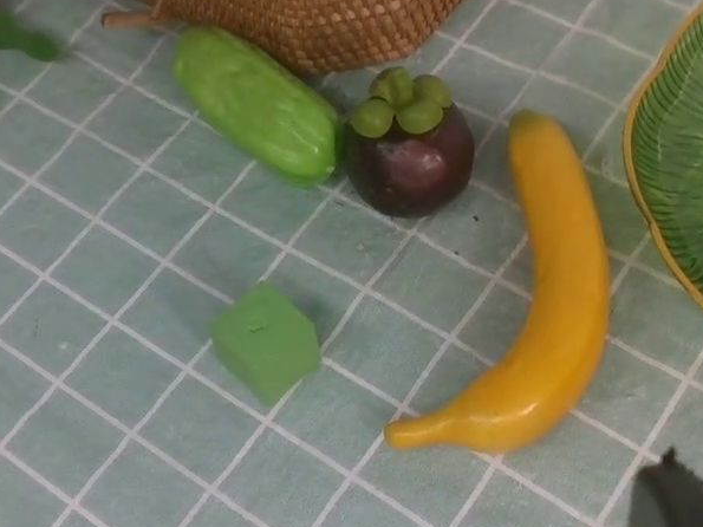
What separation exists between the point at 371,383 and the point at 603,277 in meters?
0.11

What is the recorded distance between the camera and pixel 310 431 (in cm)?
48.0

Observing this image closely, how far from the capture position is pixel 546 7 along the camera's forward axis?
1.993 feet

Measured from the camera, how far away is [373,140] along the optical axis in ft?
1.66

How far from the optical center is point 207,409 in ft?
1.61

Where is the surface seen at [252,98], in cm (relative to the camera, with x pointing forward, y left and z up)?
(53.3, 4.9, 8.2)

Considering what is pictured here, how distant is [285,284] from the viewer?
523mm

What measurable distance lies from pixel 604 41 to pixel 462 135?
130 millimetres

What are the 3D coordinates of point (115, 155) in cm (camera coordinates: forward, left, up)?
(57.7, 12.8, 5.9)

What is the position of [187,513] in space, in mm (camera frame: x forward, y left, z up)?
(464, 72, -109)

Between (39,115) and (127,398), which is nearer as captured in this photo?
(127,398)

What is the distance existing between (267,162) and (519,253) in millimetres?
132

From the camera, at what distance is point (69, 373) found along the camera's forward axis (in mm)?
506

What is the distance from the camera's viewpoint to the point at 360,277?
52.2 centimetres

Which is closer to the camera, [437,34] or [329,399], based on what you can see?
[329,399]

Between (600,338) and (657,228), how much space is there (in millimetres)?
57

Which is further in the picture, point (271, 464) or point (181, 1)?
point (181, 1)

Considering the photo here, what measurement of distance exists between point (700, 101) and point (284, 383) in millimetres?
252

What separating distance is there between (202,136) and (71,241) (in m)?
0.09

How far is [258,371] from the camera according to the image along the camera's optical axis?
46.9cm

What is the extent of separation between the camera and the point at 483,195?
1.775 feet
